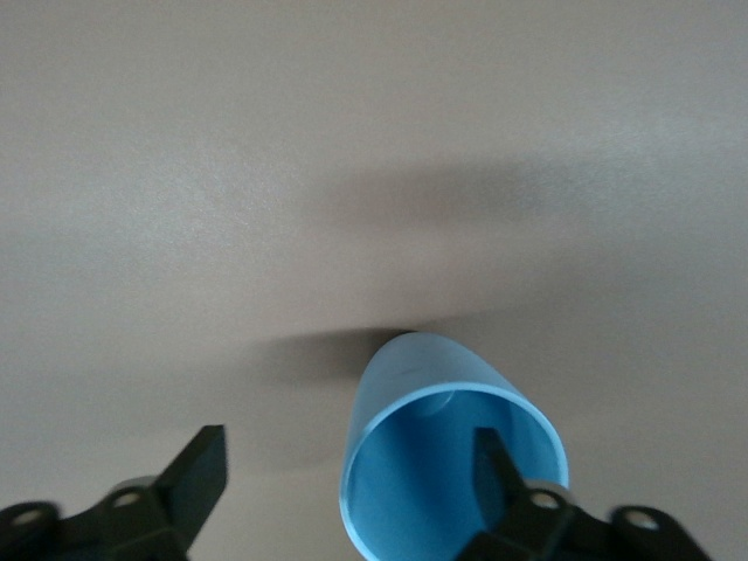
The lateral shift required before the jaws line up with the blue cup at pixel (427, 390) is 26 mm to the right.
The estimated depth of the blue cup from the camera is 141 mm.
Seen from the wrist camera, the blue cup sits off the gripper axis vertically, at 31 mm up.
